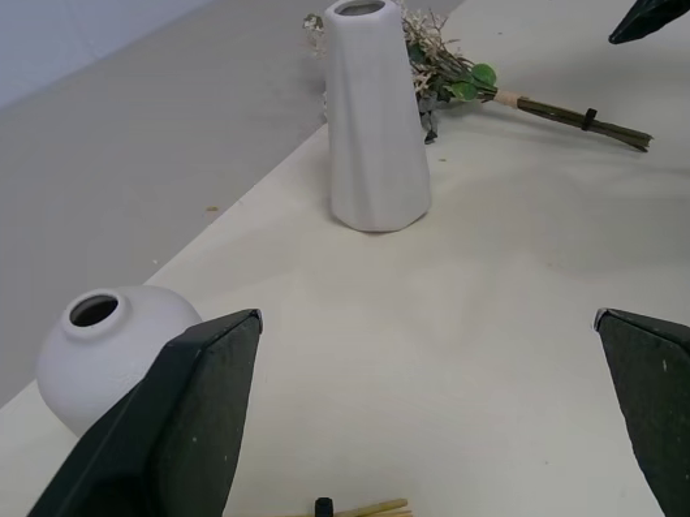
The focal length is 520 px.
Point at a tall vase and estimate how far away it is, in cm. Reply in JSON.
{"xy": [376, 149], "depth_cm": 31.9}
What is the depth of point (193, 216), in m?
0.400
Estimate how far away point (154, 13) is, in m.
0.711
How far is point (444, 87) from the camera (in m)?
0.440
